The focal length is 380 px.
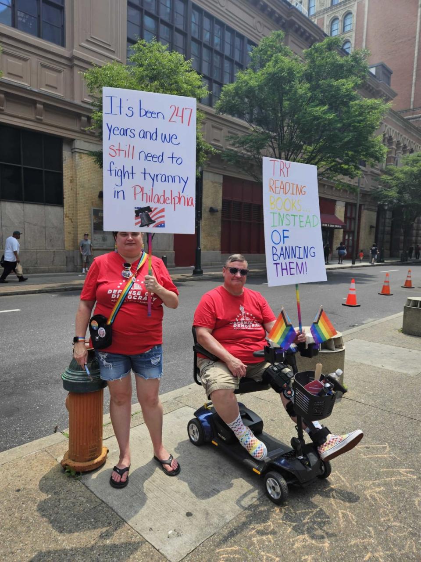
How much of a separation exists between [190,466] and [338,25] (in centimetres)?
7220

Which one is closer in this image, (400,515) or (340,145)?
(400,515)

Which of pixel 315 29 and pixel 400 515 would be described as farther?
pixel 315 29

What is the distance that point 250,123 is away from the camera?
2064 cm

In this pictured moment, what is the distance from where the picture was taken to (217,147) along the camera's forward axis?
75.8 feet

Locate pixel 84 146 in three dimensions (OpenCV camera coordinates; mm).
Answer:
(-5839, -6225, 17516)

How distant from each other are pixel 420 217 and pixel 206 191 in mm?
37875

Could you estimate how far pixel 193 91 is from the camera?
47.0 feet

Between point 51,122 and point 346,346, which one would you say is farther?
point 51,122

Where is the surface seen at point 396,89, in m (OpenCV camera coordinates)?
(26.93, -27.63, 54.72)

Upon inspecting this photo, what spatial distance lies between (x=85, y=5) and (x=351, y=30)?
54624 mm

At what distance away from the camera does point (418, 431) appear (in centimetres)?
342

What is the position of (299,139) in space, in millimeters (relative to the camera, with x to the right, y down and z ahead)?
(4520, -7163, 19156)

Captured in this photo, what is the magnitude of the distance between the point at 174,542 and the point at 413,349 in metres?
5.38

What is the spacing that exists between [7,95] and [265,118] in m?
11.9

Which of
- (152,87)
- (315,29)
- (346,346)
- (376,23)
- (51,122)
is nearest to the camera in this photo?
(346,346)

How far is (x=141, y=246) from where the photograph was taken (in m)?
2.73

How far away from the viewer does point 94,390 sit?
265cm

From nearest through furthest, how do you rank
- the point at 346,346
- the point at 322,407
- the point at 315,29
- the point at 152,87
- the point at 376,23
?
the point at 322,407, the point at 346,346, the point at 152,87, the point at 315,29, the point at 376,23

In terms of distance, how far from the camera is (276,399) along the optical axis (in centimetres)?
406

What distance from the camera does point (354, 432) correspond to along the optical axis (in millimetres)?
2531

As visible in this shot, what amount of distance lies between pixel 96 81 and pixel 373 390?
1377 centimetres

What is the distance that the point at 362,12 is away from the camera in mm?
55281
